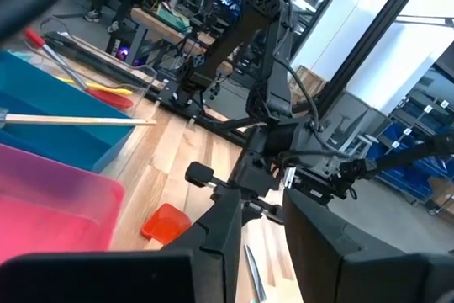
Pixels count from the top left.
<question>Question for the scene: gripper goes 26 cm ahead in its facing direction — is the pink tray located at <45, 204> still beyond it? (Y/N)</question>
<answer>N.</answer>
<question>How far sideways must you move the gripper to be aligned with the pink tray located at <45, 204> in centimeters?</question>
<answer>Left by 25.7 cm.</answer>
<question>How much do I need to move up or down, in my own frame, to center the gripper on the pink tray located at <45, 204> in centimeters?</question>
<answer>Down by 12.1 cm.</answer>
